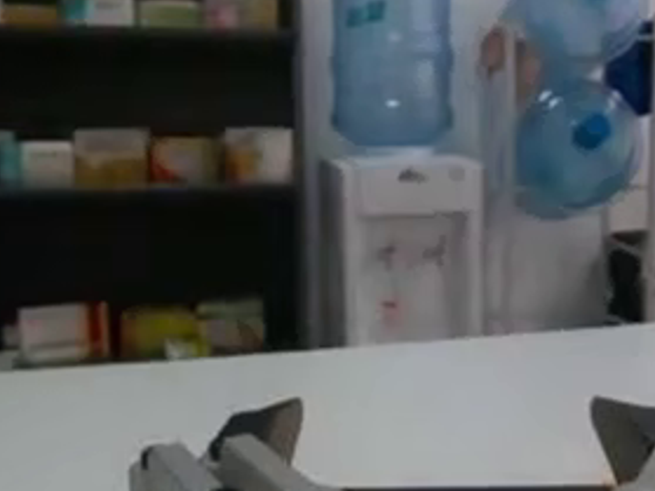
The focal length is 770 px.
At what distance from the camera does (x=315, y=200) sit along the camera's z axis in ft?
5.852

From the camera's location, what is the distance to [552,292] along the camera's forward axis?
2007 mm

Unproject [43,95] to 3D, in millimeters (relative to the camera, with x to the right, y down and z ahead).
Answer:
(-620, -333, 1781)

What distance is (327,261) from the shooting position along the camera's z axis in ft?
5.572

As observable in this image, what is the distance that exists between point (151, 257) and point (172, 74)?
0.423m

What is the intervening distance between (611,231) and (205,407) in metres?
1.685

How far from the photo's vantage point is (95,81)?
178.8cm

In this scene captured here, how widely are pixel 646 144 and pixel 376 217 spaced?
88.9cm

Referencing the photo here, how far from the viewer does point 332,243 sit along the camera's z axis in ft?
5.446

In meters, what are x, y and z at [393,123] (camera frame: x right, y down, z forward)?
(0.142, -0.256, 1.615)

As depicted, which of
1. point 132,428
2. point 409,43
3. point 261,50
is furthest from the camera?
point 261,50

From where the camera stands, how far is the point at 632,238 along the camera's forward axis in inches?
76.94

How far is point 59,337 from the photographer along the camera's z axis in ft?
5.760

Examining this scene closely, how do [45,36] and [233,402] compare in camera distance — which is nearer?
[233,402]

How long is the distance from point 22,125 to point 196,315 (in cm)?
56.7

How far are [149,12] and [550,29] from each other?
2.742 ft

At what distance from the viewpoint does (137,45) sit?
1.736 meters

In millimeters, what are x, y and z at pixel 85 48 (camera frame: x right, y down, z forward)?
(-525, -435, 1762)

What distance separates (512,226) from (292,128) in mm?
643

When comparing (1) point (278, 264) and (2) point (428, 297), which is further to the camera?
(1) point (278, 264)

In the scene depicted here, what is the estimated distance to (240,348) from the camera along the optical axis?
5.830ft

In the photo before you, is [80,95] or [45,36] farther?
[80,95]

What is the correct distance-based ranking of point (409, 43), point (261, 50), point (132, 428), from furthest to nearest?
point (261, 50), point (409, 43), point (132, 428)
